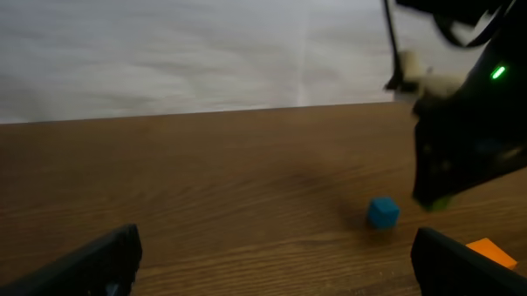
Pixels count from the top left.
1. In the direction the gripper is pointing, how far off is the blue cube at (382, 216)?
~8.0 inches
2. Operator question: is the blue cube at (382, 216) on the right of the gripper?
yes
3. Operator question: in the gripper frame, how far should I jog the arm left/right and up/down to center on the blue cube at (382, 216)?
right by 4.8 inches, down by 6.4 inches
